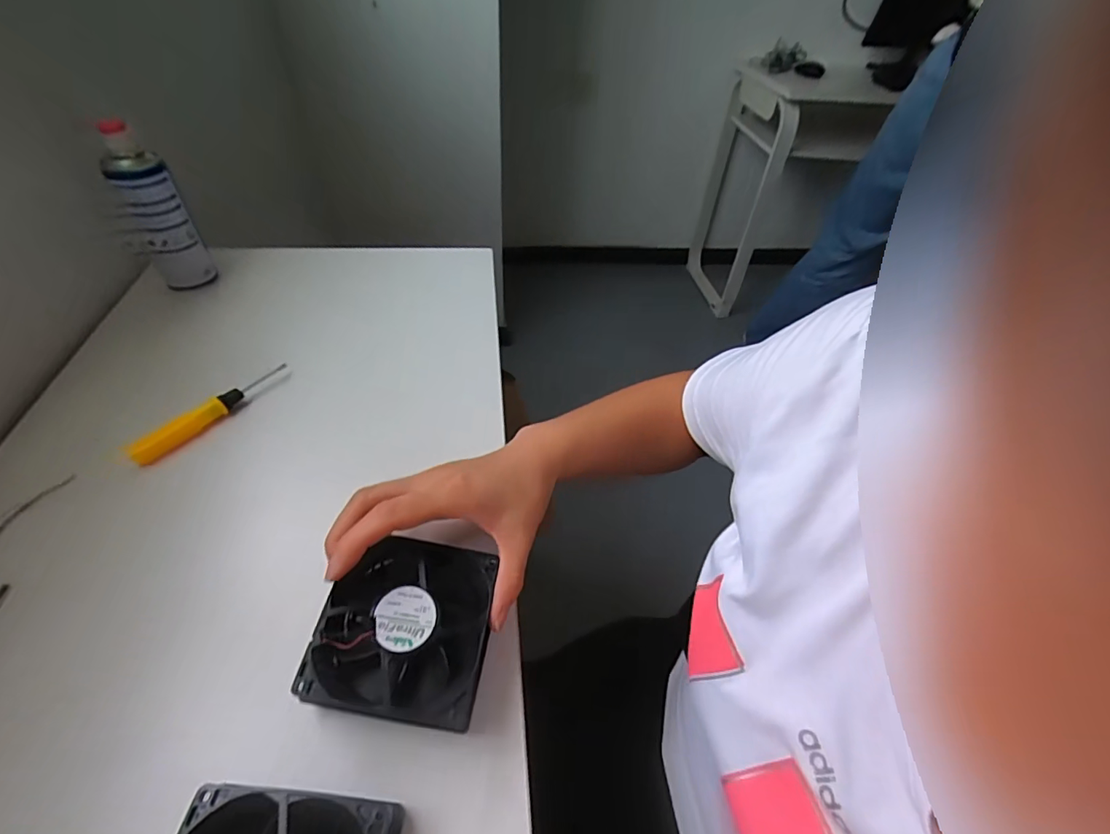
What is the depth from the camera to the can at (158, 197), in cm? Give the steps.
Edges: (104, 119), (188, 290)
True size parallel to the image plane ≈ 19.0 cm
Apparent size = √((188 - 104)² + (290 - 119)²) = 191 px
Focal length ≈ 500 px
Depth = focal length · true size / apparent size = 500 · 19.0 / 191 = 49.7 cm
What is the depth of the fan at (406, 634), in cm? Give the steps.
Edges: (320, 613), (486, 648)
True size parallel to the image plane ≈ 9.9 cm
Apparent size = √((486 - 320)² + (648 - 613)²) = 170 px
Depth = focal length · true size / apparent size = 500 · 9.9 / 170 = 29.1 cm
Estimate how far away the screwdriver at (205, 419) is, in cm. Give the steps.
Edges: (131, 460), (288, 366)
True size parallel to the image plane ≈ 15.4 cm
Apparent size = √((288 - 131)² + (460 - 366)²) = 183 px
Depth = focal length · true size / apparent size = 500 · 15.4 / 183 = 42.1 cm
